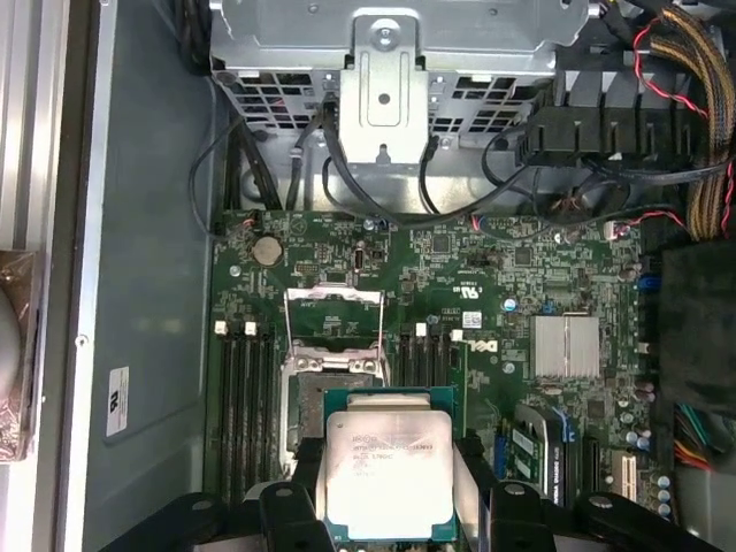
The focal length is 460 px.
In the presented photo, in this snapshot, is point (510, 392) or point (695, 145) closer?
point (695, 145)

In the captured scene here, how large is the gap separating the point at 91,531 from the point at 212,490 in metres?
0.13

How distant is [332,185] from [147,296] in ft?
0.52

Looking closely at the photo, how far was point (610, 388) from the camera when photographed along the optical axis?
316 mm

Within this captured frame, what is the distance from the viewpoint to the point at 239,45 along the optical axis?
0.829ft

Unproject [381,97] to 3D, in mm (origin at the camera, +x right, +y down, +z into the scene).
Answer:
(9, -101, 249)

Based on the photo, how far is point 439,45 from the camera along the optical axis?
25.0cm

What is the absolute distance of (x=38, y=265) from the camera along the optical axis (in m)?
0.35

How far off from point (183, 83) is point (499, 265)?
0.777ft

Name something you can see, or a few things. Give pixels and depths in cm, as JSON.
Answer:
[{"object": "cpu cover", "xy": [334, 293], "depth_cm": 32.3}]

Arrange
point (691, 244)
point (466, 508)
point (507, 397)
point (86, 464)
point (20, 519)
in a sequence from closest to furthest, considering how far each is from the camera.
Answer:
point (466, 508)
point (86, 464)
point (691, 244)
point (507, 397)
point (20, 519)

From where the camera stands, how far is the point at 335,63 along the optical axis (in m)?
0.25

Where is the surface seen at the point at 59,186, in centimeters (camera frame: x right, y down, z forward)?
(-12.0, -3.7, 17.7)

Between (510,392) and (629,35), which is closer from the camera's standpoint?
(629,35)

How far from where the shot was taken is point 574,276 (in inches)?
12.66

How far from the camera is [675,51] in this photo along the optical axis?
0.24 metres

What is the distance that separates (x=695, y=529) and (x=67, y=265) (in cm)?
39.0

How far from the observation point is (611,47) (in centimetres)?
24.8
